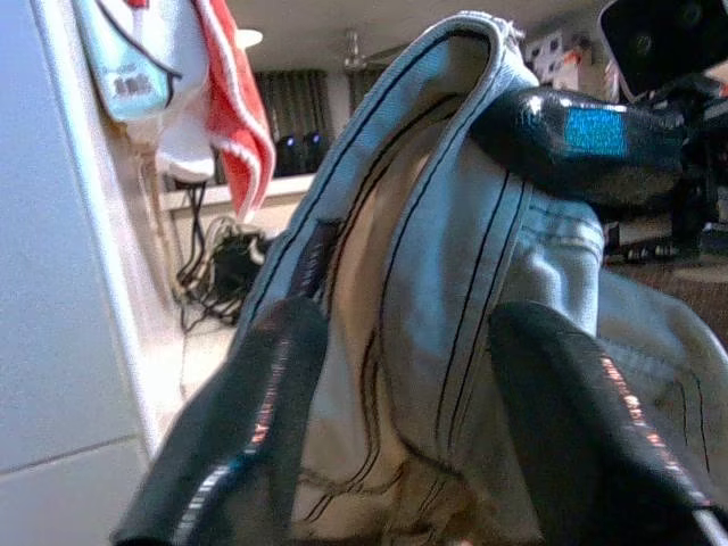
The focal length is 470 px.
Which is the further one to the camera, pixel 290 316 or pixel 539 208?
pixel 539 208

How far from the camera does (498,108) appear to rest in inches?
4.58

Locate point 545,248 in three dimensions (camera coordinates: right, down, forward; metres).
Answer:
(0.048, -0.008, 0.122)

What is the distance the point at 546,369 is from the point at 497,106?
0.072m

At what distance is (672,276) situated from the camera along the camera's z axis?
0.497 ft

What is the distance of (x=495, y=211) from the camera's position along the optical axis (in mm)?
119

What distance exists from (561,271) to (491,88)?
50 mm

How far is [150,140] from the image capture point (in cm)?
41.3

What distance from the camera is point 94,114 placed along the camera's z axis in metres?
0.335

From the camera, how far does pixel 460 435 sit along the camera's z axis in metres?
0.124

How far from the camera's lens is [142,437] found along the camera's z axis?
1.098ft

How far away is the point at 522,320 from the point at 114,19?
0.370 meters

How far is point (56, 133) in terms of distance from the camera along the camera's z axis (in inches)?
11.33

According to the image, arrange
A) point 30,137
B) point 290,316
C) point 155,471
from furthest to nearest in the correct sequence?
1. point 30,137
2. point 290,316
3. point 155,471

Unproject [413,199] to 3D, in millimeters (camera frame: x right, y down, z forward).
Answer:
(13, -20, 120)

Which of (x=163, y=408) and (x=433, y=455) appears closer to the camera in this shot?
(x=433, y=455)

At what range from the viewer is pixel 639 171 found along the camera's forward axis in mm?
129

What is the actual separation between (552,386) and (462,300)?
4.8cm

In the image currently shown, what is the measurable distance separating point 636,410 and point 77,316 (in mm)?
330

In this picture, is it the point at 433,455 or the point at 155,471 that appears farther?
the point at 433,455

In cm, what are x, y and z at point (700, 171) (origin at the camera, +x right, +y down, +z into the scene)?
(10.0, -3.2, 13.6)

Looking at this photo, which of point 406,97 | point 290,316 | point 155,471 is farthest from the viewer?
point 406,97

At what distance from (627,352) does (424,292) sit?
6.6cm
